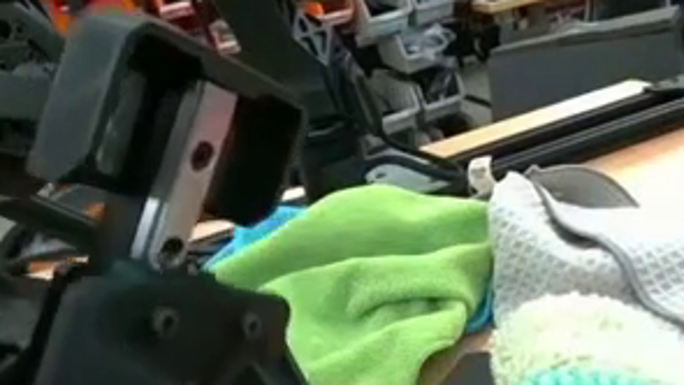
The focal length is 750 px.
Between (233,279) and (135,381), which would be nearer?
(135,381)

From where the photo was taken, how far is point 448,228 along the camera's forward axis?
0.449 meters

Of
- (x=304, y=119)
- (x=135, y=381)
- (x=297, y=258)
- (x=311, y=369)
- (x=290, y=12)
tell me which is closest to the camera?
(x=135, y=381)

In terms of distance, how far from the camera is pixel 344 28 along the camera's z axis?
7.394 ft

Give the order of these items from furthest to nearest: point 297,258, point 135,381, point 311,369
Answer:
point 297,258 > point 311,369 > point 135,381

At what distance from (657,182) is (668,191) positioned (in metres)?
0.024

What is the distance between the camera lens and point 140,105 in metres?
0.146

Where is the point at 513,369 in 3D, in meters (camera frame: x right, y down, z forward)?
(0.022, 0.022, 0.092)

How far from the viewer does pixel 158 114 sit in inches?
5.86

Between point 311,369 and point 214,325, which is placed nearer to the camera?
point 214,325

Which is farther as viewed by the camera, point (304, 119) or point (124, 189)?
point (304, 119)

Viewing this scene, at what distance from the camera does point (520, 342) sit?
0.099 metres

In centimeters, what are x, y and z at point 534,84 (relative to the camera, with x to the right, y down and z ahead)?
(52.0, -28.8, 201.0)

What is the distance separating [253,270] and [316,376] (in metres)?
0.097

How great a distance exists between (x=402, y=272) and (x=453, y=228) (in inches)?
1.77

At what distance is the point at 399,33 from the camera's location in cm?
222.2

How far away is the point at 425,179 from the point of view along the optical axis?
602mm

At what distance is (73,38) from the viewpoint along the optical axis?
0.145m

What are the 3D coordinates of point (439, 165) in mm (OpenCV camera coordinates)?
(80, -21, 609)

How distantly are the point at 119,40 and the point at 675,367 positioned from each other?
0.105 m

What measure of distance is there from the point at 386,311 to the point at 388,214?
6.8 centimetres

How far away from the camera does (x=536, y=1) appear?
7.263 feet

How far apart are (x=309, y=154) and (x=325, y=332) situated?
0.646 ft
